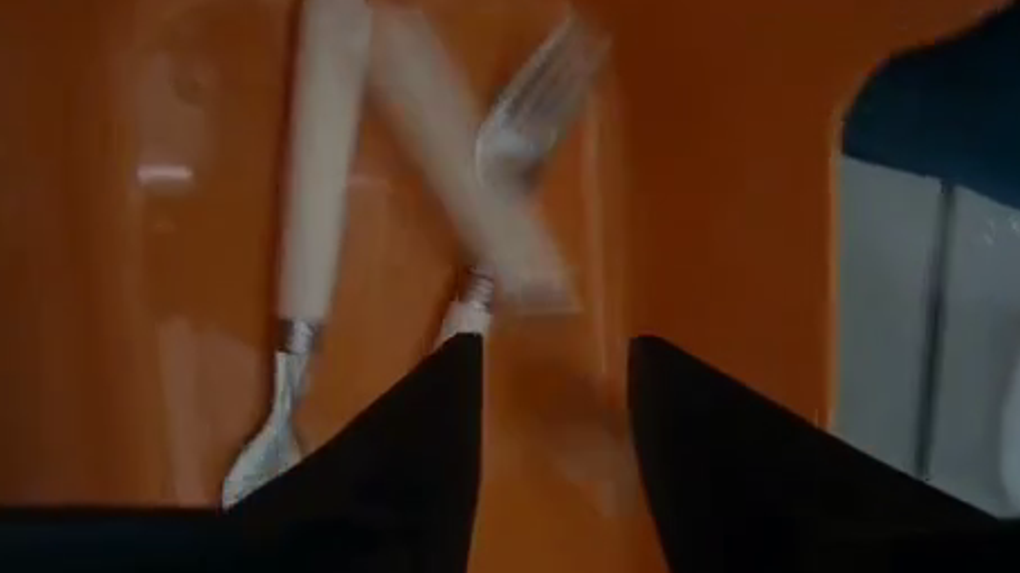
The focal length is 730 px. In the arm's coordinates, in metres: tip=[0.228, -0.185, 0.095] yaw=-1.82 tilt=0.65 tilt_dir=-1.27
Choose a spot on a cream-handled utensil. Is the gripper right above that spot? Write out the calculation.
Cream-handled utensil: at (331, 59)
Where the gripper would land: (336, 311)
Gap right in the image ≈ -0.004 m
Gap up in the image ≈ 0.063 m
Image right, in the arm's axes = (cos(yaw), sin(yaw)) = (cos(-1.82), sin(-1.82)) = (-0.247, -0.969)
Image up, in the arm's axes = (-sin(yaw), cos(yaw)) = (0.969, -0.247)
Move = gap right × image right + gap up × image up = -0.004 × (-0.247, -0.969) + 0.063 × (0.969, -0.247) = (0.062, -0.012) m
Goal = tip + move = (0.228, -0.185) + (0.062, -0.012) = (0.290, -0.197) m
Length of the move = √(0.062² + (-0.012)²) = 0.063 m
Lined up (within 0.02 m)? 0.063 ≥ 0.02, so no
